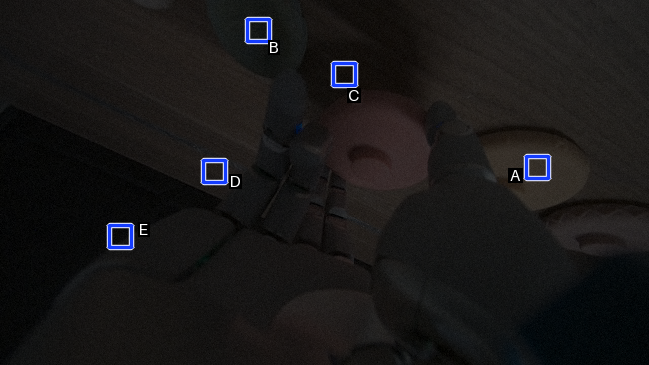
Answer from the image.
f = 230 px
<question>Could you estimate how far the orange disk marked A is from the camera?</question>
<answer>6.2 inches.</answer>
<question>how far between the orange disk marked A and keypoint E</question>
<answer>27.4 inches.</answer>
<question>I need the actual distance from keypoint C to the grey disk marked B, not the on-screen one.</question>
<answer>2.5 inches.</answer>
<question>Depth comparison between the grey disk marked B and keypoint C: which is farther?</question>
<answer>Keypoint C.</answer>
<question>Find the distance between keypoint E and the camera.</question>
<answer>19.4 inches.</answer>
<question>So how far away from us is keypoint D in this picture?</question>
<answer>16.7 inches.</answer>
